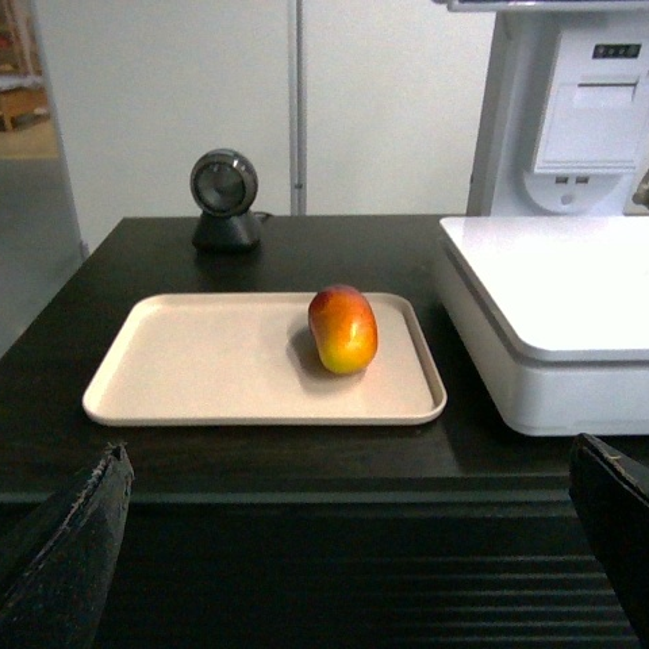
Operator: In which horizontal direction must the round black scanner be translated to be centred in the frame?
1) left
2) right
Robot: 2) right
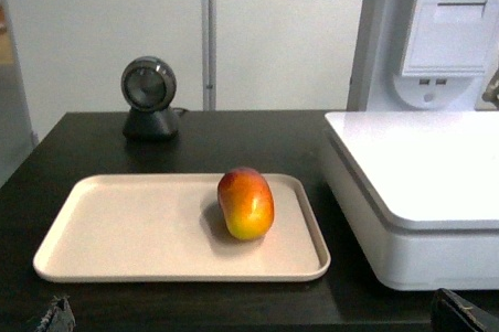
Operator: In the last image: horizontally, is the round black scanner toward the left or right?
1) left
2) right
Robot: 1) left
